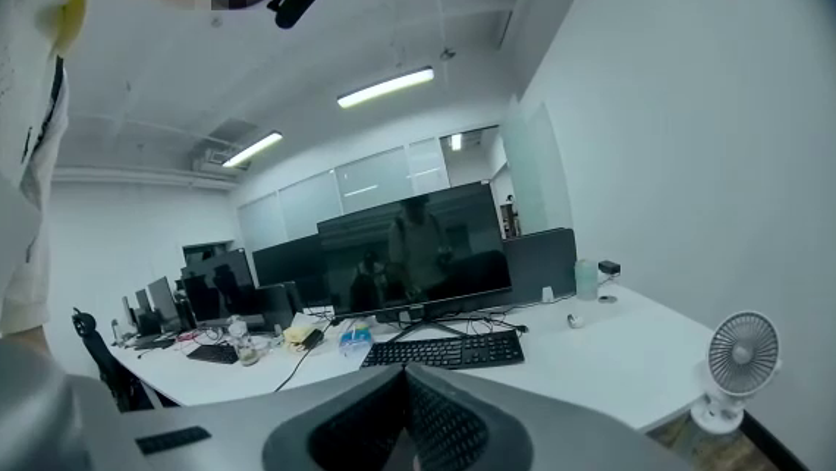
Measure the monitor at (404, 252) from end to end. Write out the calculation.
Actual span ~ 59.2 cm
Opposite edges: (328, 267), (501, 235)
Span in pixels = sqrt((501 - 328)**2 + (267 - 235)**2) = 176 px
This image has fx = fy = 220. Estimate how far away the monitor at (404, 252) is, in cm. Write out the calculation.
Distance = focal length * actual span / span in pixels = 220 * 59.2 / 176 = 74.0 cm
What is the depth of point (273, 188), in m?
3.40
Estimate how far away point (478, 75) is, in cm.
261.4
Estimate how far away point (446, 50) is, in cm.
179.9
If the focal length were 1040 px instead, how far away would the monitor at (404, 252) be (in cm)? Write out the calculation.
Distance = focal length * actual span / span in pixels = 1040 * 59.2 / 176 = 349.8 cm
